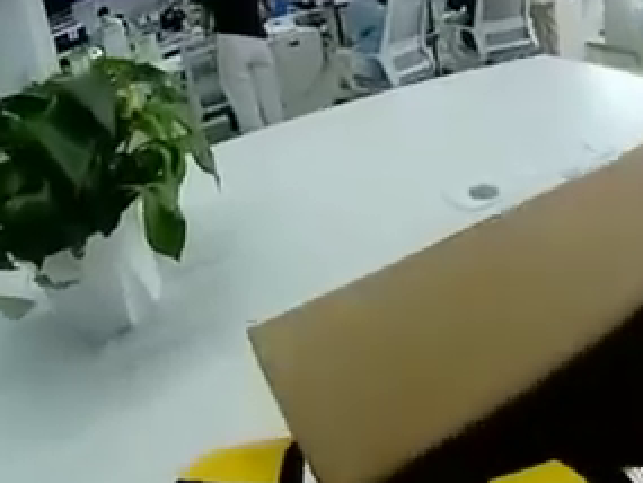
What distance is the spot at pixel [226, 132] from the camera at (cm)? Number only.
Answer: 302
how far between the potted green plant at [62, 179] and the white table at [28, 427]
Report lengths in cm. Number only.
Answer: 26
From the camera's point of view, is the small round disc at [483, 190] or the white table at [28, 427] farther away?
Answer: small round disc
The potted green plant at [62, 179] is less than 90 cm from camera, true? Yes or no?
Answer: yes
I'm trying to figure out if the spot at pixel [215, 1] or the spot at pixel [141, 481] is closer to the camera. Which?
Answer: spot at pixel [141, 481]
